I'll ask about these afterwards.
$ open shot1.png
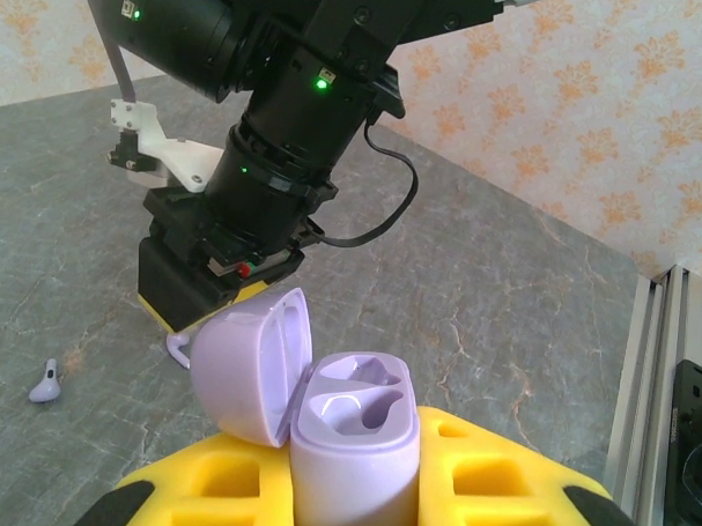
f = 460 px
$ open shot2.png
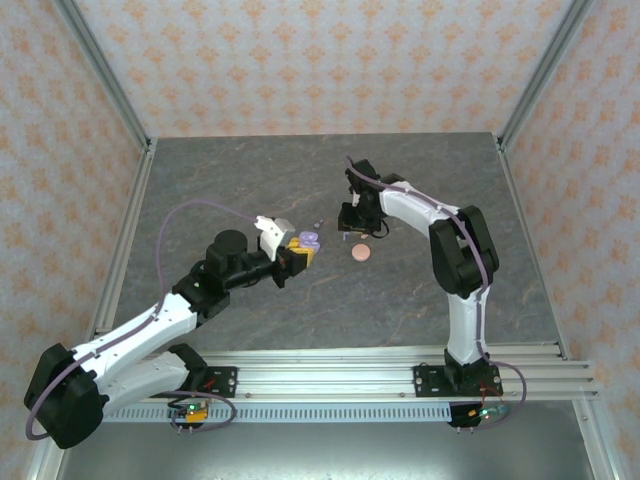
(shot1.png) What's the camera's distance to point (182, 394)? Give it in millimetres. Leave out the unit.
315
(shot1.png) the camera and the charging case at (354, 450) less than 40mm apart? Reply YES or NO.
NO.
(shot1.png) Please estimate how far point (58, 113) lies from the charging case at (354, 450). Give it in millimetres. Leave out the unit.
611
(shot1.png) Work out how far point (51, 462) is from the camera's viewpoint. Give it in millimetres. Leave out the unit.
264
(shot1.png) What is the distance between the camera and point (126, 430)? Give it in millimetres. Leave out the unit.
288
